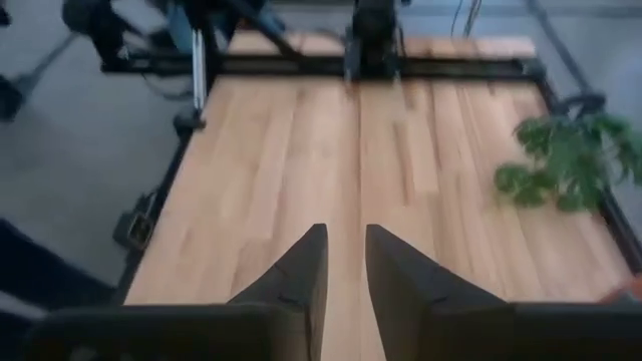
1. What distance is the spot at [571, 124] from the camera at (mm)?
495mm
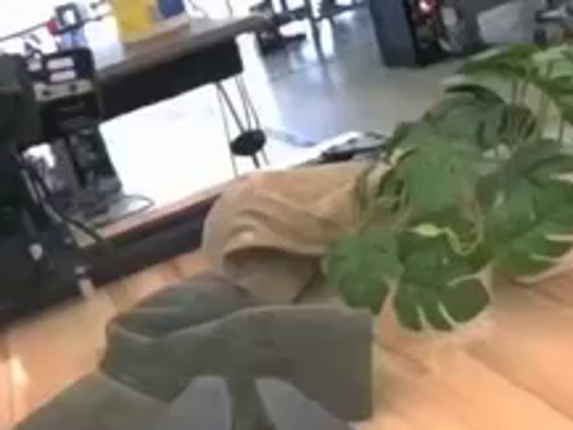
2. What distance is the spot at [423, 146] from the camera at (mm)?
517mm
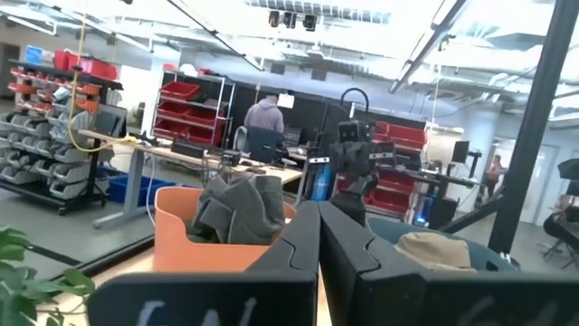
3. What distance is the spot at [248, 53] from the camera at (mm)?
5132mm
